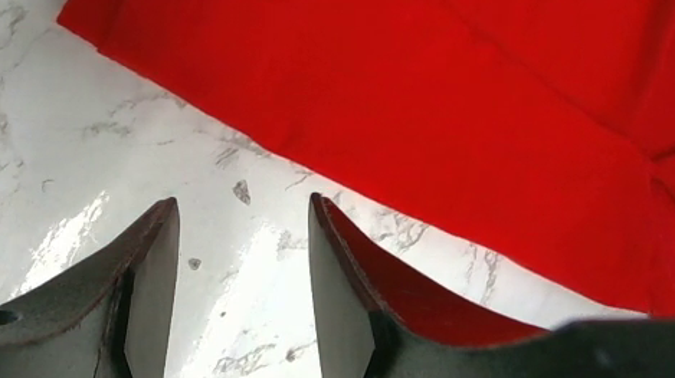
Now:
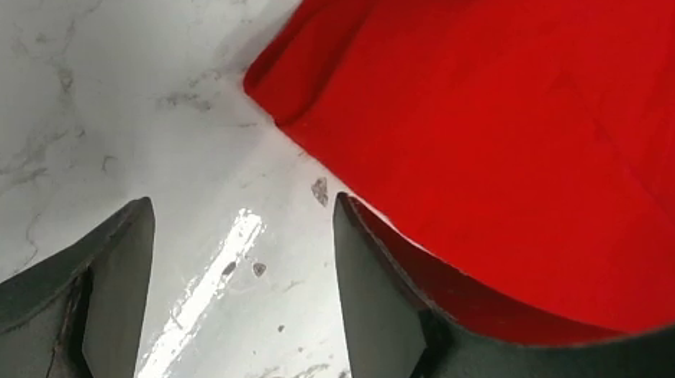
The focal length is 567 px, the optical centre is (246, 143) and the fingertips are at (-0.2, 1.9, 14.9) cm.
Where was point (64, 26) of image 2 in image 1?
out of view
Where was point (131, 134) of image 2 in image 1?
[63, 159]
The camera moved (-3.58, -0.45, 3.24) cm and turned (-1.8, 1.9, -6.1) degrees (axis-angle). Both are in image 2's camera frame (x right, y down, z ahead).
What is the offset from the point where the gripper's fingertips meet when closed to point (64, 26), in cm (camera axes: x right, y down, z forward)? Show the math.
Same point in image 1: out of view, so can't triangulate
Estimated depth ≈ 13.8 cm
Right of the camera = (x - centre x) · depth / focal length = (64 - 246) · 13.8 / 567 = -4.4 cm
Down from the camera = (y - centre y) · depth / focal length = (26 - 143) · 13.8 / 567 = -2.8 cm
From the fingertips = (right, down, depth) - fingertips = (-4.4, -2.8, 13.8) - (-0.2, 1.9, 14.9) = (-4.2, -4.7, -1.1) cm
Is that point where the fingertips would close? no
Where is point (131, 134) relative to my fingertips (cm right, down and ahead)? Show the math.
Same point in image 1: (63, 159)
Lens distortion: small
With the camera's turn undone = (63, 159) rotated by (1.8, -1.9, 6.1) degrees = (42, 121)
Disparity in x = 42 - 131 = -89 px
Pixels from centre = 42 - 246 = -204 px
Depth = (focal length · move right - pixels from centre · move ahead) / disparity = (567 · (-3.58) - (-204) · 3.24) / (-89) = (-2029.86 - (-660.96)) / (-89) = -1368.9 / (-89) = 15.4 cm
Right of the camera = (x - centre x) · depth / focal length = (131 - 246) · 15.4 / 567 = -3.1 cm
Down from the camera = (y - centre y) · depth / focal length = (134 - 143) · 15.4 / 567 = -0.2 cm
From the fingertips = (right, down, depth) - fingertips = (-3.1, -0.2, 15.4) - (-0.2, 1.9, 14.9) = (-2.9, -2.1, 0.5) cm
Is that point where the fingertips would close? no
